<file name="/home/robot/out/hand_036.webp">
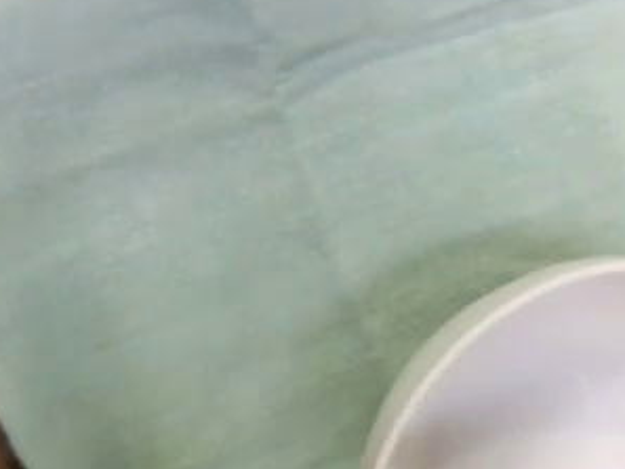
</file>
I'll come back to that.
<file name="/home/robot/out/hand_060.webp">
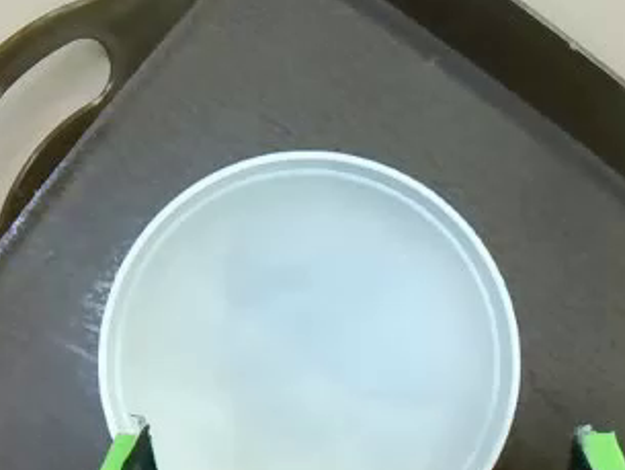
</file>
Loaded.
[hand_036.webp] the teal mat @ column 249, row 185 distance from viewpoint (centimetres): 18.6
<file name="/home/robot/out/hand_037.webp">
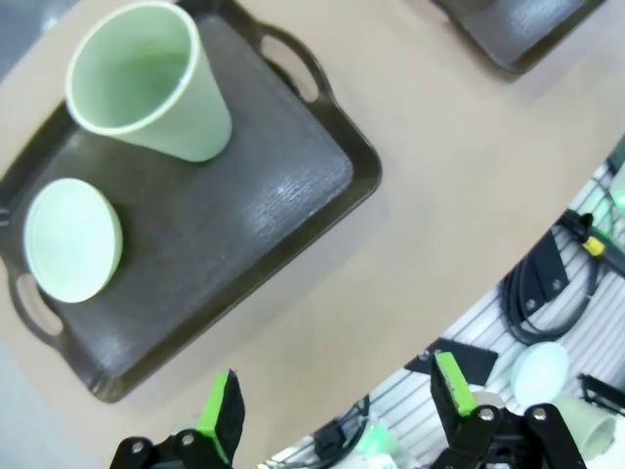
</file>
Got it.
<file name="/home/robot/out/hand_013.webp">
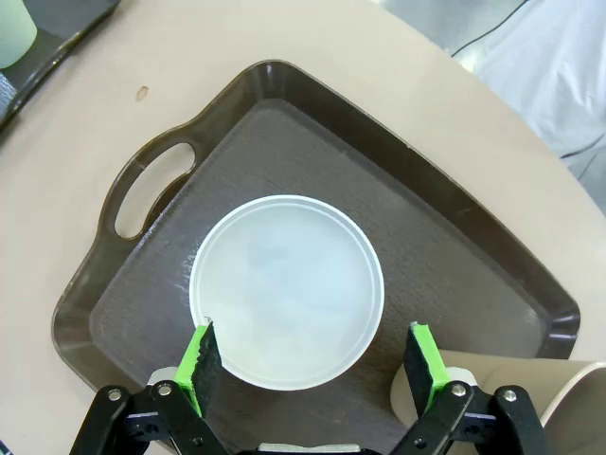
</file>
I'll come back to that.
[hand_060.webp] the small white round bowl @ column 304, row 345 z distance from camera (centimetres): 22.8
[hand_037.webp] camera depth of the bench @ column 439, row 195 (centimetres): 36.5
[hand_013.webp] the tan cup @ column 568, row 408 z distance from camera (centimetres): 13.5
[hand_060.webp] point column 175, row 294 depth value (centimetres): 21.1
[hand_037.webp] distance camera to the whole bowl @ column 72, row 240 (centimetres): 28.8
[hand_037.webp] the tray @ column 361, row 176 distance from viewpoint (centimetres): 34.0
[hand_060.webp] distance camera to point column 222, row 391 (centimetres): 21.9
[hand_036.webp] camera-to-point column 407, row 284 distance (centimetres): 19.4
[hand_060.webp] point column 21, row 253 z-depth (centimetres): 24.4
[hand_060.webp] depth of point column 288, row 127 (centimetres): 25.8
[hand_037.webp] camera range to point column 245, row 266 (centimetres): 33.1
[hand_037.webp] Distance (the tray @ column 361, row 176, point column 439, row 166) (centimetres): 9.5
